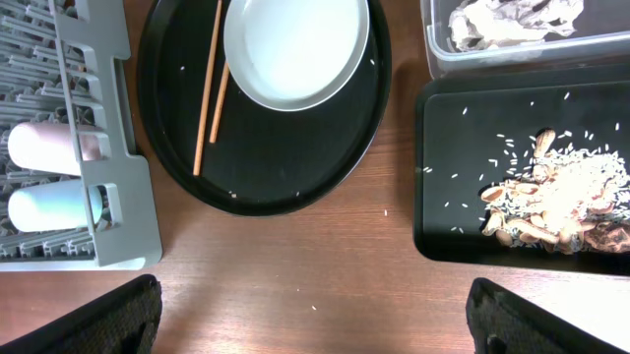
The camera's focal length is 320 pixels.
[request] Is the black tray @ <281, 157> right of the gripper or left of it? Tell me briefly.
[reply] left
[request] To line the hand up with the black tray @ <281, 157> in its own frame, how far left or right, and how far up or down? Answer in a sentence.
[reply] The gripper should go 4.4 cm to the left and 8.2 cm down.
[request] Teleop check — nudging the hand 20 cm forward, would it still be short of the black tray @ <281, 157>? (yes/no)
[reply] Yes.
